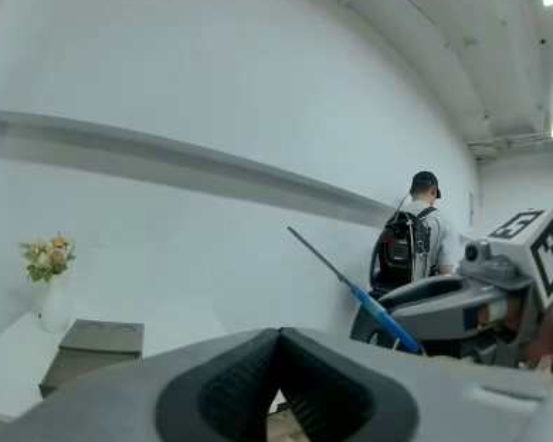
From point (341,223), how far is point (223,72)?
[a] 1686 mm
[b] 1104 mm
b
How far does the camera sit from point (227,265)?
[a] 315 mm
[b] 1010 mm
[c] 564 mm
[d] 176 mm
b
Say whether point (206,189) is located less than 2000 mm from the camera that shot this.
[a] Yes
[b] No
a
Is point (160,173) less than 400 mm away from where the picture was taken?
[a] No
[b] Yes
a
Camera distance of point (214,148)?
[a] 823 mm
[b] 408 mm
a
